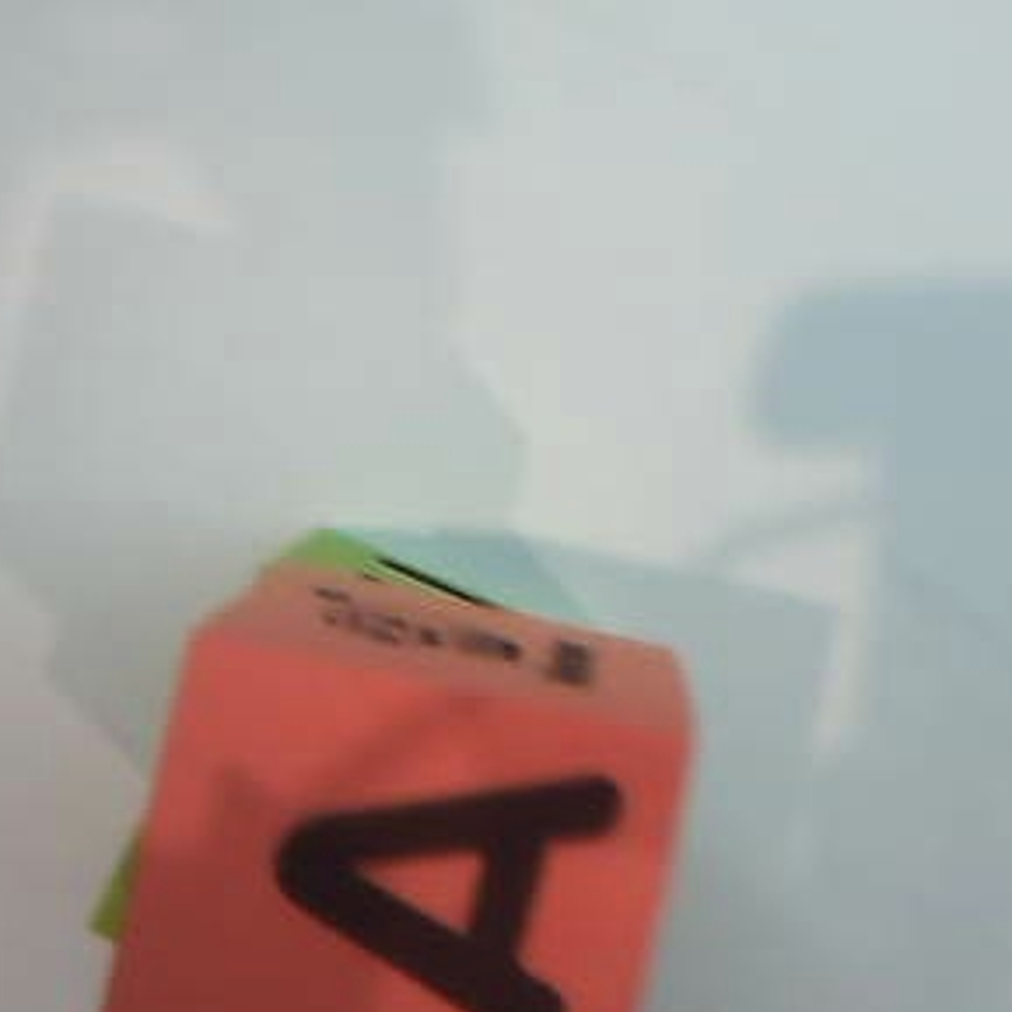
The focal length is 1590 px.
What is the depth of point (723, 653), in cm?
24.5
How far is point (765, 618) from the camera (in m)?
0.245
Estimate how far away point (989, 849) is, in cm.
24.9
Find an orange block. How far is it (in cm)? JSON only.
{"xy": [411, 842], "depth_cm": 14.7}
